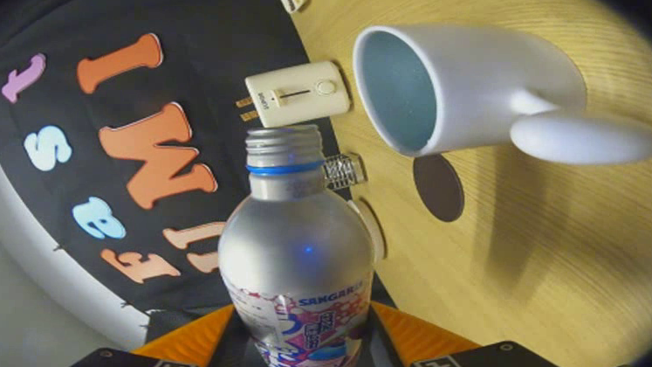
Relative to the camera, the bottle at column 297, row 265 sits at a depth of 3.6 inches.
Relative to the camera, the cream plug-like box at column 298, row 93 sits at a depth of 18.2 inches.
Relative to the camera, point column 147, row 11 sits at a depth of 21.6 inches.
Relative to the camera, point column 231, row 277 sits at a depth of 3.9 inches.
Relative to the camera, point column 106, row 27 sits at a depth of 21.1 inches.
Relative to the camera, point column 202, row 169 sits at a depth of 35.4 inches.
